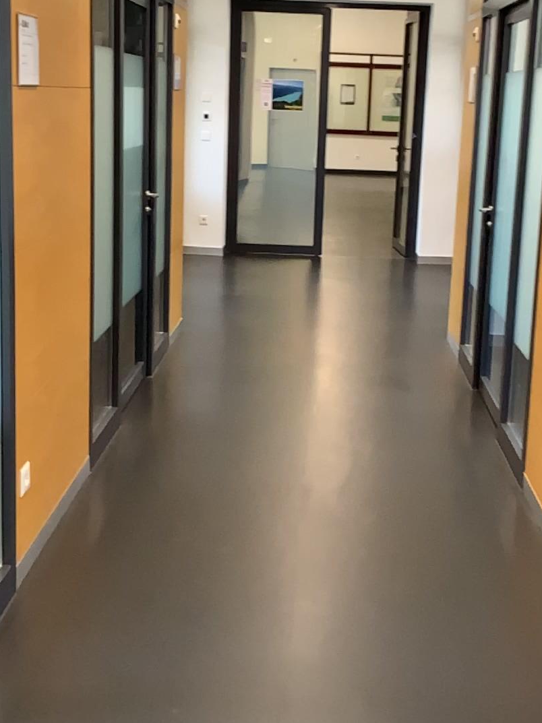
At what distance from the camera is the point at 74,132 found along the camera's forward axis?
12.3 ft

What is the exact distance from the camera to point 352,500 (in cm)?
423

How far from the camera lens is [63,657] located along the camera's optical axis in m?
3.09

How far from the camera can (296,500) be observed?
4222 mm

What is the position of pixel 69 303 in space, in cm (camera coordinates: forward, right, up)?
(391, -73, 21)

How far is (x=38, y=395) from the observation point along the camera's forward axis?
3.79 metres

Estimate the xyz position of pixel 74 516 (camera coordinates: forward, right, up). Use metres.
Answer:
(4.01, -0.71, -0.56)

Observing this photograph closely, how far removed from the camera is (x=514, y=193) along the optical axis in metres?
4.80

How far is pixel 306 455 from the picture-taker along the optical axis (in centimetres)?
470

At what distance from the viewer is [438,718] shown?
2.82 meters

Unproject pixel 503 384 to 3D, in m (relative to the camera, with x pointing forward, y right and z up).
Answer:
(4.97, 1.08, -0.11)

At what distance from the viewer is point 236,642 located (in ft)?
10.5
